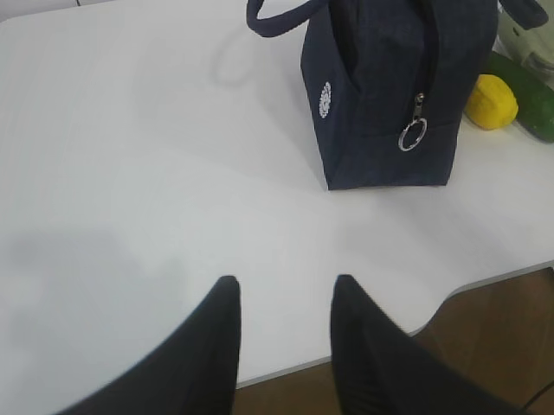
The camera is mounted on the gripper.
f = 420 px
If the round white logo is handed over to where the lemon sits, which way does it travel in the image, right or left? right
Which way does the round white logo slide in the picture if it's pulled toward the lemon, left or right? right
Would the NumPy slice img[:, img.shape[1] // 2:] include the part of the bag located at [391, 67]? yes
